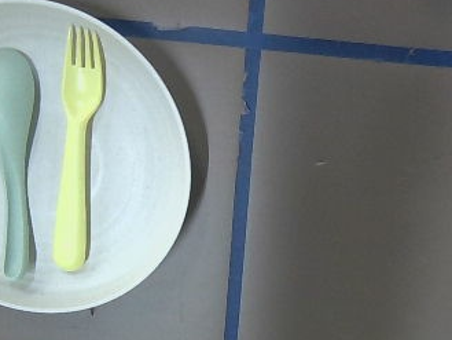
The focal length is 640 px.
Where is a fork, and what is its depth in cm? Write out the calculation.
Pixel: (81, 69)
Edge pixels: (72, 270), (86, 29)
Size in the image = √((86 − 72)² + (270 − 29)²) = 241 px
Actual size ≈ 15.8 cm
Depth = focal length × actual size ÷ size in the image = 640 × 15.8 ÷ 241 = 42.0 cm
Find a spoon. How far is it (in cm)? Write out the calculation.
Pixel: (6, 83)
Edge pixels: (6, 48), (6, 277)
Size in the image = 277 − 48 = 229 px
Actual size ≈ 15.2 cm
Depth = focal length × actual size ÷ size in the image = 640 × 15.2 ÷ 229 = 42.5 cm
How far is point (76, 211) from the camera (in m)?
0.431
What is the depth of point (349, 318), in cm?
46.6
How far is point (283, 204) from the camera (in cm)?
44.0
